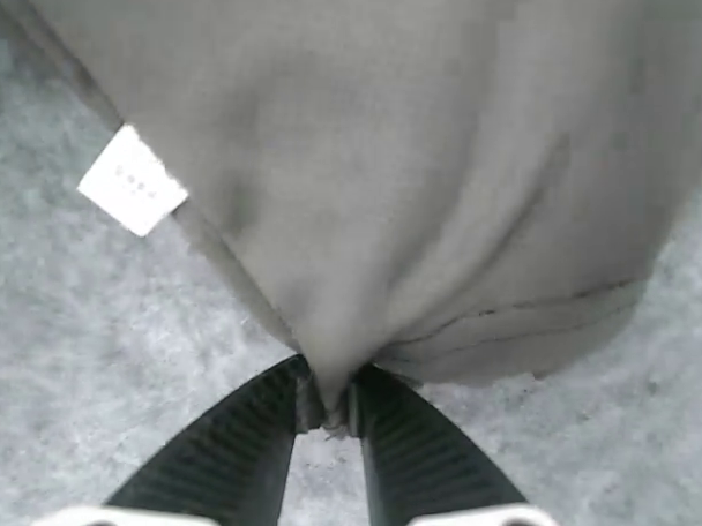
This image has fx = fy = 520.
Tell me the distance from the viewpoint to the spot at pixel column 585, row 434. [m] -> 0.141 metres
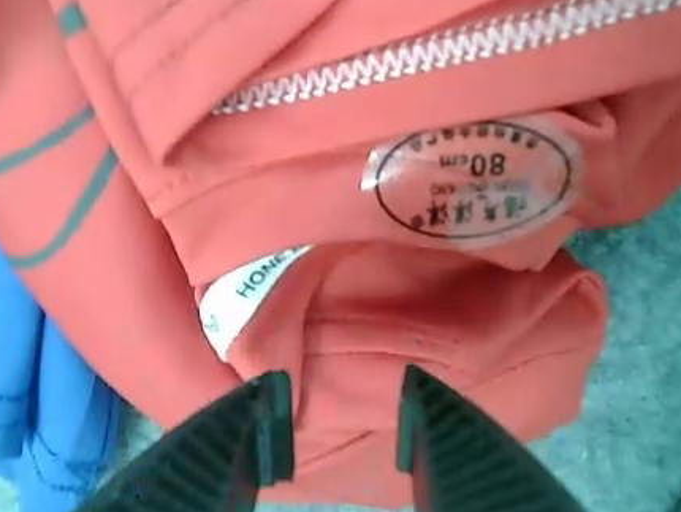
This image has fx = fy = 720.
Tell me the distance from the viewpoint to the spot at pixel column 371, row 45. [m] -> 0.112 metres
